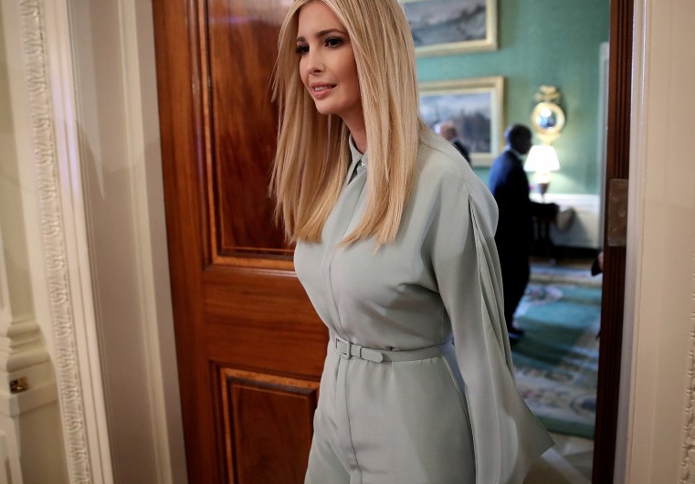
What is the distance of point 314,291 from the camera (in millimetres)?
1153

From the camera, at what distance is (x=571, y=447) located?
277 centimetres

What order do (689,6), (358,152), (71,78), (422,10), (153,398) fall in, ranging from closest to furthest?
(689,6) → (358,152) → (71,78) → (153,398) → (422,10)

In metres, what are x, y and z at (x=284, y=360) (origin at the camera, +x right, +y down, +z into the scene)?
(-0.18, 0.34, 1.66)

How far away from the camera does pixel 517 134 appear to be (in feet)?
12.8

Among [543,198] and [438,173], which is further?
[543,198]

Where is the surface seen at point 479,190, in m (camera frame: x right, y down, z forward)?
(0.24, -0.09, 1.03)

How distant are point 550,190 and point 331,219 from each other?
579 centimetres

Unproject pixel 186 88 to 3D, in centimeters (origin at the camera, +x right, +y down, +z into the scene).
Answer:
(-46, -44, 164)

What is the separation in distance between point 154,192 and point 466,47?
517 centimetres

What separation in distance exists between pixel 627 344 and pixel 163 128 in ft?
4.42

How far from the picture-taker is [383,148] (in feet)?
3.31

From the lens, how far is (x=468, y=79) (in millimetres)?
6231

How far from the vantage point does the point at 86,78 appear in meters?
1.56

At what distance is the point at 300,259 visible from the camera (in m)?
1.19

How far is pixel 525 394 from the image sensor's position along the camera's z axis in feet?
11.0

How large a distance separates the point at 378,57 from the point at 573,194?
5.82 m

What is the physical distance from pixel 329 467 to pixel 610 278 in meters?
0.71

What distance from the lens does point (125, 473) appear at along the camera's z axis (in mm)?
1773

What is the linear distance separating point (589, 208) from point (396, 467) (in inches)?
227

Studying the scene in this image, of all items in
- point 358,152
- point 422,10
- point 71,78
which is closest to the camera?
point 358,152

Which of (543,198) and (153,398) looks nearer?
(153,398)

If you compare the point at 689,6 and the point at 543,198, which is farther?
the point at 543,198
